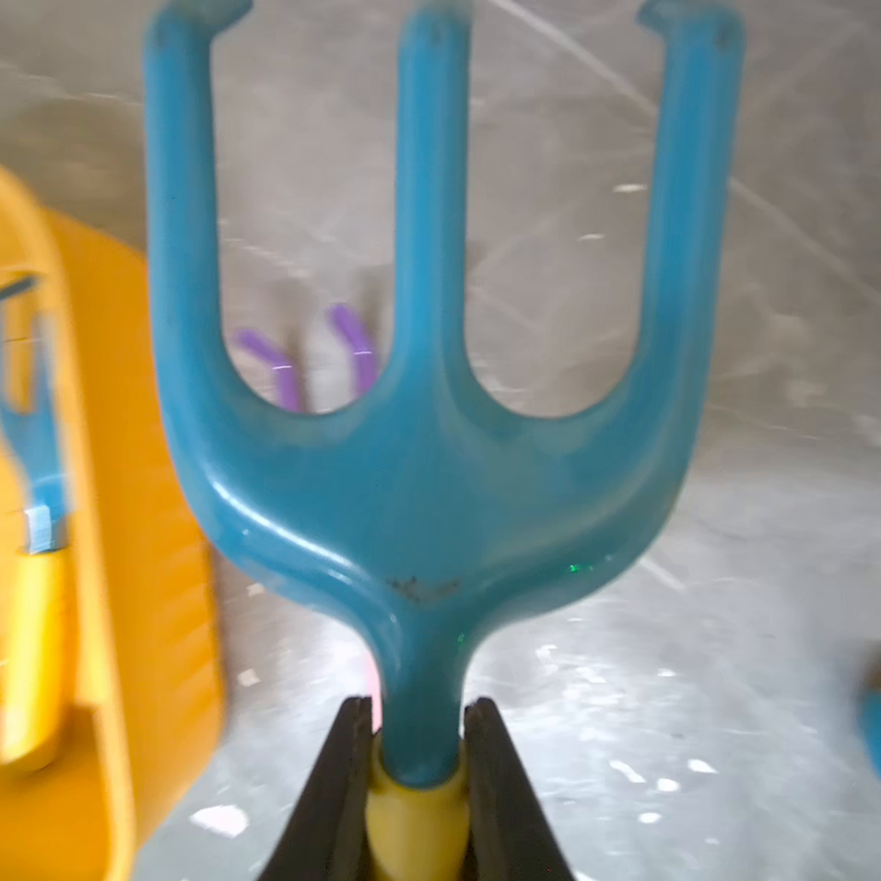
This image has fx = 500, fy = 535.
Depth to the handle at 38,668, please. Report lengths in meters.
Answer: 0.225 m
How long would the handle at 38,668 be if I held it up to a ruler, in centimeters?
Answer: 9.9 cm
